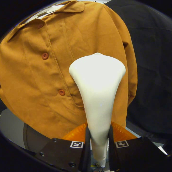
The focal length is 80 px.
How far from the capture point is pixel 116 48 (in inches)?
5.63

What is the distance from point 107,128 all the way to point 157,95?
20.98 inches

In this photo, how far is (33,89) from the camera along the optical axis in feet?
0.481

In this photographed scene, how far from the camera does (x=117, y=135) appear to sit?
0.246 ft

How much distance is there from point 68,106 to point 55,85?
0.063 meters

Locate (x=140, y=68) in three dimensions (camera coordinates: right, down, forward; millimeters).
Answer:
(395, -158, 468)

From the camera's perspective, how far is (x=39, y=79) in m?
0.145

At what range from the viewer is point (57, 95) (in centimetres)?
16.6

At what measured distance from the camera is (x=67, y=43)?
125 millimetres

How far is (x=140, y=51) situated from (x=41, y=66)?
61.5 cm

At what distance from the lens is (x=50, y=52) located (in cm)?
12.5

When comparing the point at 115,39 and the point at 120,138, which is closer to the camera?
the point at 120,138

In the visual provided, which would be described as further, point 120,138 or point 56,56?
point 56,56

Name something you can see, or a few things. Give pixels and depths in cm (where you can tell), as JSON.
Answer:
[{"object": "white steamer", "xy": [98, 83]}, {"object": "orange-brown shirt", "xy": [57, 71], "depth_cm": 14.4}]

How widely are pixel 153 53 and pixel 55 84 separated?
1.923 ft

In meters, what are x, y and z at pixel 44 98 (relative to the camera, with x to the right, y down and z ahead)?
(-0.097, 0.031, 0.162)

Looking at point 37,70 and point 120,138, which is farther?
point 37,70

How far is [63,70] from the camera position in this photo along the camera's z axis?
146 mm
